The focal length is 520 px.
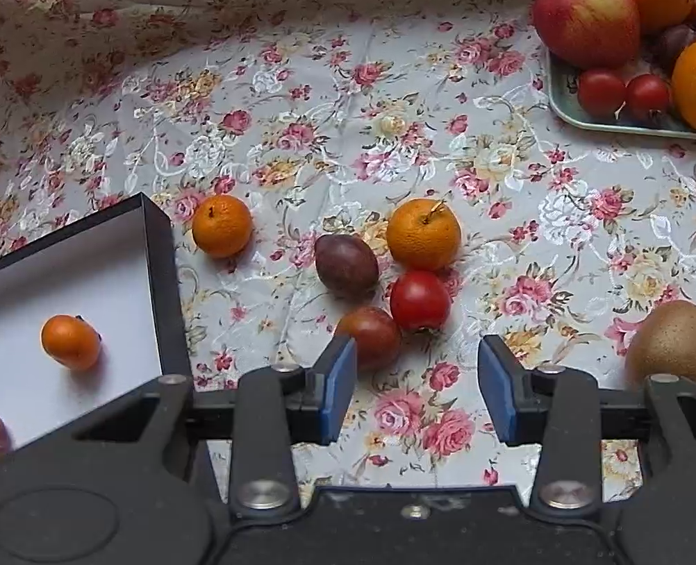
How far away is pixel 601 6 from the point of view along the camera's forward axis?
26.6cm

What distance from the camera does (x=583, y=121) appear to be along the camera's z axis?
1.040ft

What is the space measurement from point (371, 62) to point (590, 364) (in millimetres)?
273

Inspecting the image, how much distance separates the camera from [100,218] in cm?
33.9

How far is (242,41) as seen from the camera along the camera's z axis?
426 millimetres

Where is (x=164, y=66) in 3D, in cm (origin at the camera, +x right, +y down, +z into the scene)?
(-17.9, -19.6, 43.8)

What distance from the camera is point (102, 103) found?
17.45 inches

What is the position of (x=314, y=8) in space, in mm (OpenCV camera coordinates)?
(-36, -239, 413)

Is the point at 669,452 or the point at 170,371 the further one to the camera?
the point at 170,371

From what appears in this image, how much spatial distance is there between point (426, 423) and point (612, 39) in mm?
268

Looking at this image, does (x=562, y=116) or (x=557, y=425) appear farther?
(x=562, y=116)

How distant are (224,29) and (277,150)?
0.563ft

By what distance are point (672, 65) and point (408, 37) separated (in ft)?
0.690

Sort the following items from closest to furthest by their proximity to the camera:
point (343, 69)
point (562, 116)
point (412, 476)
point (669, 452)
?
point (669, 452), point (412, 476), point (562, 116), point (343, 69)

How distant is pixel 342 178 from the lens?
34.7 cm

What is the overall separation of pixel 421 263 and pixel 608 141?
0.522 feet

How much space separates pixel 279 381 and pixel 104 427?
0.034 meters

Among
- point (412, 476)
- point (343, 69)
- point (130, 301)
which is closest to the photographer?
point (412, 476)

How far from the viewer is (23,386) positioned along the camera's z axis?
0.351 metres

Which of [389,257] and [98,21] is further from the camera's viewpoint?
[98,21]

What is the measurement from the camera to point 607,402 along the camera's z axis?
0.086 m

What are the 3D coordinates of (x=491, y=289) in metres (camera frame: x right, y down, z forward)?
(0.084, 0.005, 0.297)

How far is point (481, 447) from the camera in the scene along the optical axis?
26.9cm
